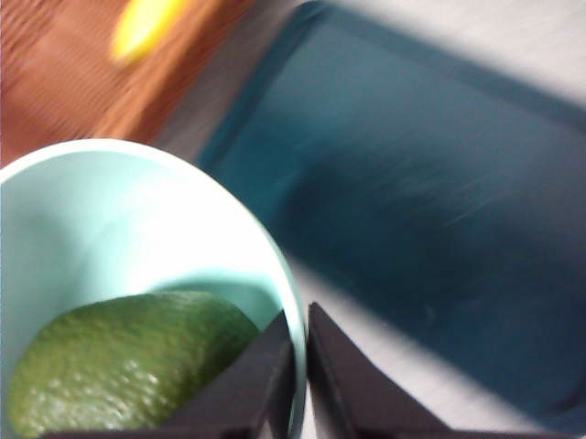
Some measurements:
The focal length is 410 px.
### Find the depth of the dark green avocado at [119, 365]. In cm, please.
Roughly 11.1 centimetres.

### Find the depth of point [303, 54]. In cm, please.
Roughly 27.8 centimetres.

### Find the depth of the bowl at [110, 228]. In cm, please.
Roughly 14.3 centimetres.

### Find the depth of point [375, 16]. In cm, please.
Roughly 27.2 centimetres.

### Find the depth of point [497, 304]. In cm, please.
Roughly 22.0 centimetres.

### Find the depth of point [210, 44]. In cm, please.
Roughly 28.4 centimetres.

